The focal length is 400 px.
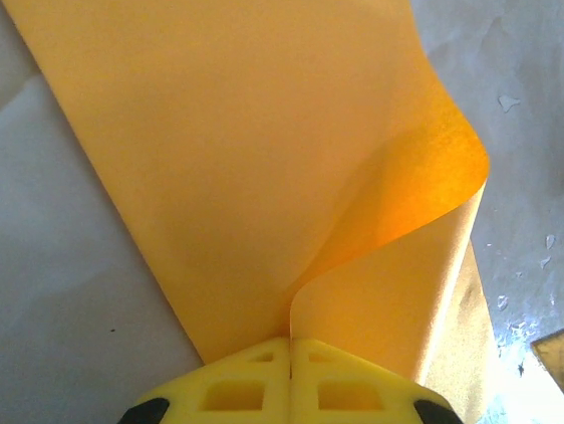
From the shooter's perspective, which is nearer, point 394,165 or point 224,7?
point 224,7

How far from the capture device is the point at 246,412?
60 millimetres

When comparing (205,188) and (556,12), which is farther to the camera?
(556,12)

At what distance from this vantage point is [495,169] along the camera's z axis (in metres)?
0.146

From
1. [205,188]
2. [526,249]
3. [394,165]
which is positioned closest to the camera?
[205,188]

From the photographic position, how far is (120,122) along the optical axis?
0.071 m

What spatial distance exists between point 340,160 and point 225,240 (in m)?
0.037

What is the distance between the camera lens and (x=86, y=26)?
6.7cm

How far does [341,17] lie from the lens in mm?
99

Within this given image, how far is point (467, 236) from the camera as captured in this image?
0.135 m

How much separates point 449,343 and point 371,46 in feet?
0.328

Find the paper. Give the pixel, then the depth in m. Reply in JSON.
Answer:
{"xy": [234, 150], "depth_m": 0.084}

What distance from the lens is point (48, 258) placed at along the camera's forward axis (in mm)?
66

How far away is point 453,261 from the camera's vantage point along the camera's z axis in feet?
0.413

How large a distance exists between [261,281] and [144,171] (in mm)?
35

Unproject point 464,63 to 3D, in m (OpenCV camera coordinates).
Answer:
(0.061, -0.050, 0.131)

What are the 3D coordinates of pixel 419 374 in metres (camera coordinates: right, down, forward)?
(0.042, 0.050, 0.120)

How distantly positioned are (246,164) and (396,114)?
0.051m
